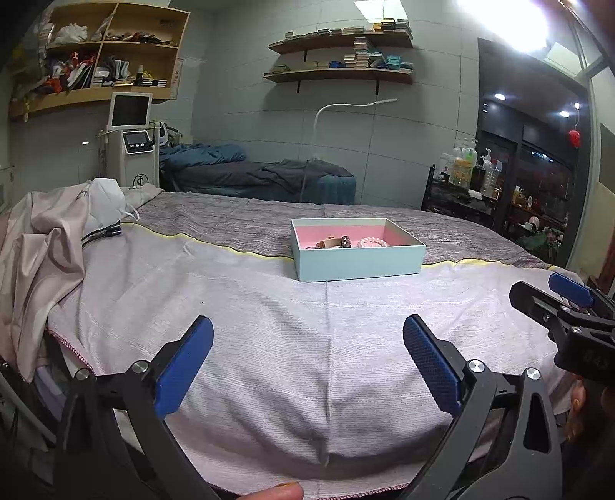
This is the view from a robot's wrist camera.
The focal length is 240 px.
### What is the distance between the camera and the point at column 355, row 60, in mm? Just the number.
1201

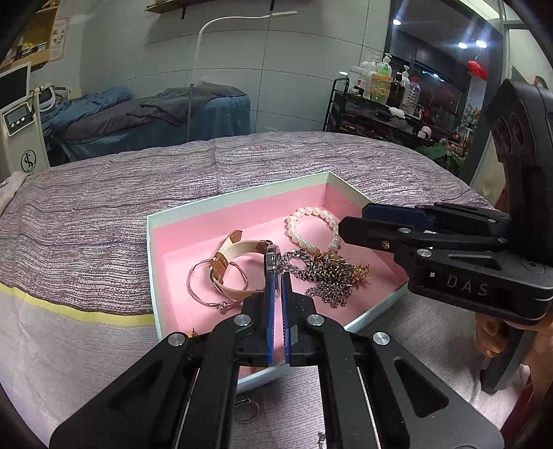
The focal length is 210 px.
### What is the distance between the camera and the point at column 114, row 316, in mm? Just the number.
126

